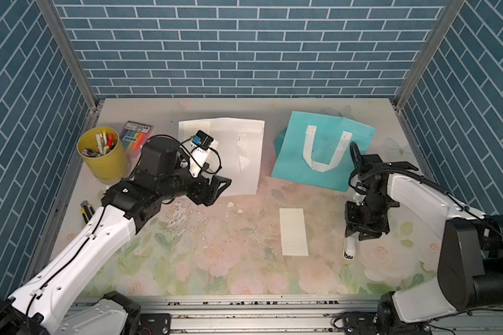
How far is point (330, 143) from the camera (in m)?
0.911
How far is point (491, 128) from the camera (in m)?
0.835
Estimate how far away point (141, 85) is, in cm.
121.4
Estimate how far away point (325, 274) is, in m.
0.842
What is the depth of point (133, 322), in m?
0.656
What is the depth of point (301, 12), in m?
0.988
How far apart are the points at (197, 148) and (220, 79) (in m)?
0.575
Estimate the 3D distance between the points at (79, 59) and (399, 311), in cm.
115.6
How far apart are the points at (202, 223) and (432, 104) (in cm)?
85.2
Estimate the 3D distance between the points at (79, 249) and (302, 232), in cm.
61.7
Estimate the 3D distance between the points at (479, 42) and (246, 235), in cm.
82.9
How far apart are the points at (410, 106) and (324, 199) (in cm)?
55.8
